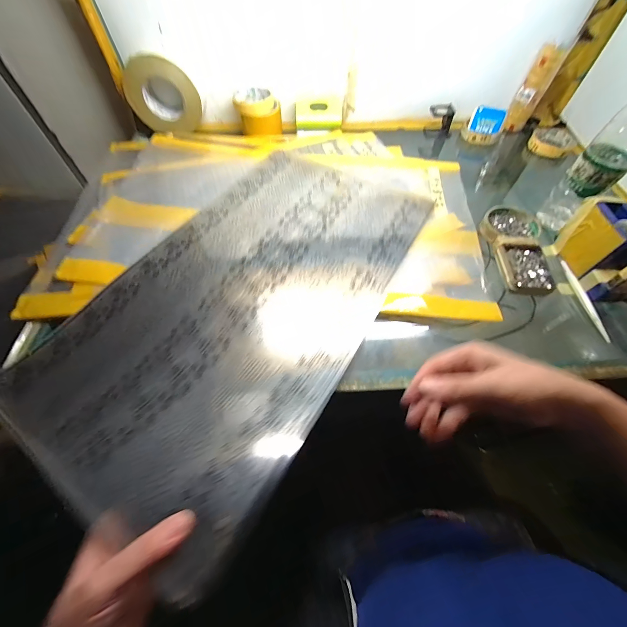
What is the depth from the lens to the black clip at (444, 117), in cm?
64.5
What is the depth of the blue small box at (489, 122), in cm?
62.1
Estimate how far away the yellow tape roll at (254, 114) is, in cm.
62.4
